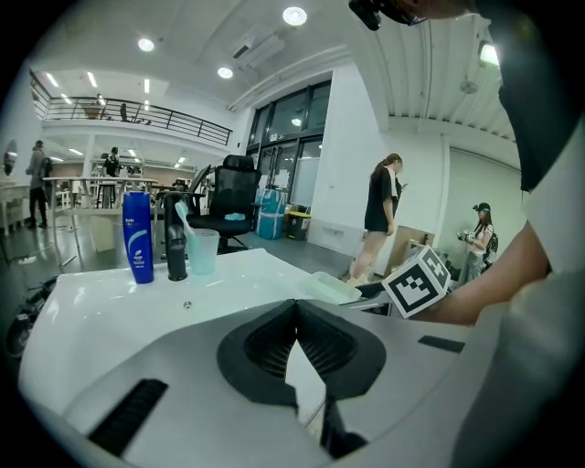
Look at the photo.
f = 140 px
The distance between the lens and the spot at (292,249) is 85.9 in.
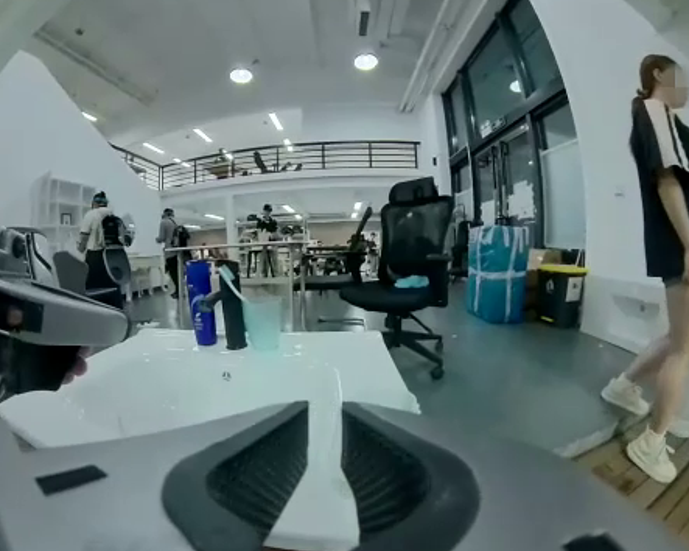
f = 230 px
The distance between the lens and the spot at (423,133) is 201.6 in.
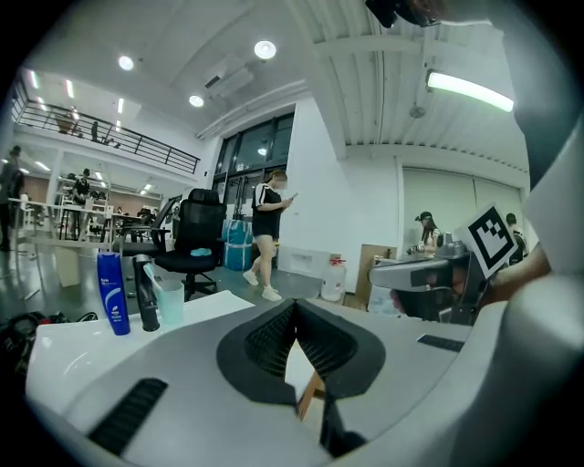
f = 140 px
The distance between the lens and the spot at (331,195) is 100.5 in.
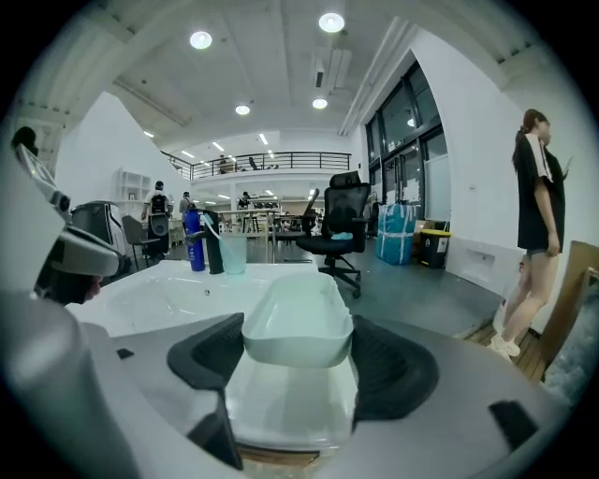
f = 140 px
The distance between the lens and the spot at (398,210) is 67.0 in.
